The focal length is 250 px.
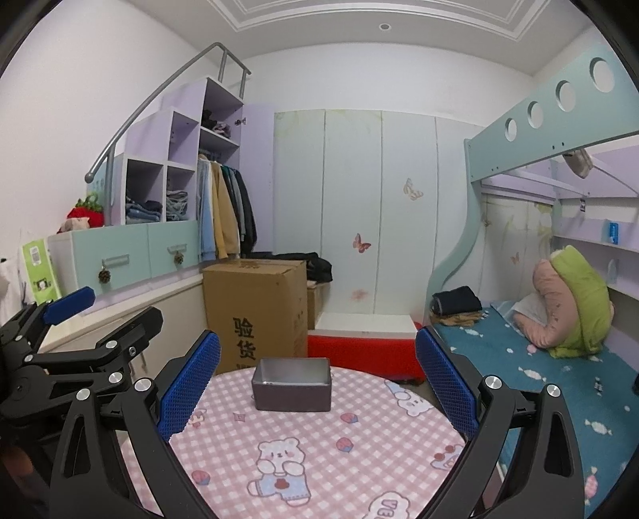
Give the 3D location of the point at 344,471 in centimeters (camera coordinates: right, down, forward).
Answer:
(4.2, 30.0, 26.7)

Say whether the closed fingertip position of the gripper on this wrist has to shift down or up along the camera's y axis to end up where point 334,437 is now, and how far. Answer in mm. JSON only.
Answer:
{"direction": "down", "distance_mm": 250}

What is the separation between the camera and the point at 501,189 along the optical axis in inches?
53.55

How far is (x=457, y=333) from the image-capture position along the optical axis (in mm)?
1241

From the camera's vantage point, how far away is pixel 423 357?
99 mm

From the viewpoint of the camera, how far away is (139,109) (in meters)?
0.71

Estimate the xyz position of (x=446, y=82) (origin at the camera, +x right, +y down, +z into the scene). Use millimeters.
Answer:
(1027, -1433, 1321)

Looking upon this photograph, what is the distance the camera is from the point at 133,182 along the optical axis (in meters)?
0.98

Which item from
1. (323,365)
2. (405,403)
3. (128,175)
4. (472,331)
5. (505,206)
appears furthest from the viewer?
(505,206)

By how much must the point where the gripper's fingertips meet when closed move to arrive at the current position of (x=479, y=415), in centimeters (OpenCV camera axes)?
(5.1, 1.2, -7.4)

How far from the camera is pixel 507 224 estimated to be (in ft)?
4.63

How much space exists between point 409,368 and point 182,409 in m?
1.58

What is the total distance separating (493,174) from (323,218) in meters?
1.17

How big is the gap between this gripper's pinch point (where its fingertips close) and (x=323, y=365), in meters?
0.40

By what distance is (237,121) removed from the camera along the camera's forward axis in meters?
1.57

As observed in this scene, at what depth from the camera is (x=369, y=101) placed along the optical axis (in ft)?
4.87

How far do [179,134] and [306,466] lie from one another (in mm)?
1592

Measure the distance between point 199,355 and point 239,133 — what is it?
1.88m

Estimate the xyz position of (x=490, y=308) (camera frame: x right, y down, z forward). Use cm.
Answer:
(133.3, 32.5, 151.4)

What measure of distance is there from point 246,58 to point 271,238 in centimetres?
169.2

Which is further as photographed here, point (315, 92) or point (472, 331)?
point (315, 92)

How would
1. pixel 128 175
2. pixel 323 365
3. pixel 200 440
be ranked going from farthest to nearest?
1. pixel 128 175
2. pixel 323 365
3. pixel 200 440

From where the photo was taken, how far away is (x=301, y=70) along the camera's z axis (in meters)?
1.51

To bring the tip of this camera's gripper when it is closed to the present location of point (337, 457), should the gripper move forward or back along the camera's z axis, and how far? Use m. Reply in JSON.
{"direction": "forward", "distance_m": 0.168}

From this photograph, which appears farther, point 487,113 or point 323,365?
point 487,113

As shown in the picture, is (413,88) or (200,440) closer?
(200,440)

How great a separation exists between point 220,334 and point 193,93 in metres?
1.43
